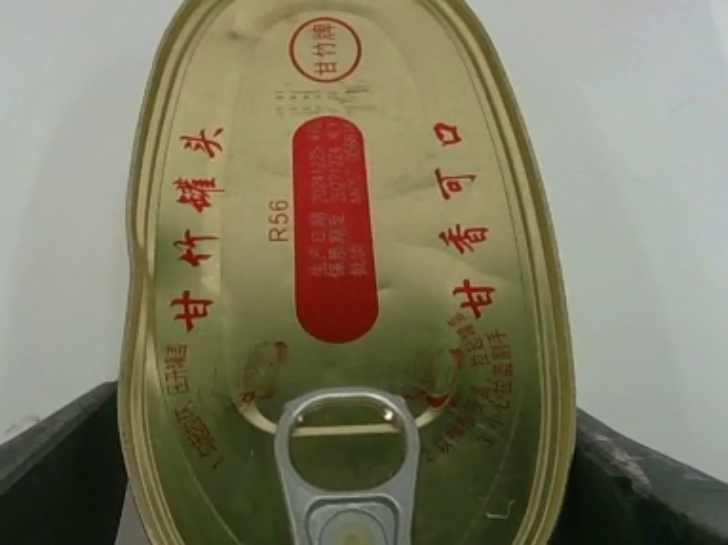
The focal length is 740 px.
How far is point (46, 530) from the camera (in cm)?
10.2
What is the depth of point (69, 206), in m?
0.18
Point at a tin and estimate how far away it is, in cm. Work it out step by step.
Location: (346, 392)
Endpoints: (128, 316), (565, 316)
Span in pixels = 565 − 128 = 437 px
Real span ≈ 6.3 cm
Distance from the camera = focal length × real span / span in pixels = 740 × 6.3 / 437 = 10.7 cm
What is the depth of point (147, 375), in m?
0.10
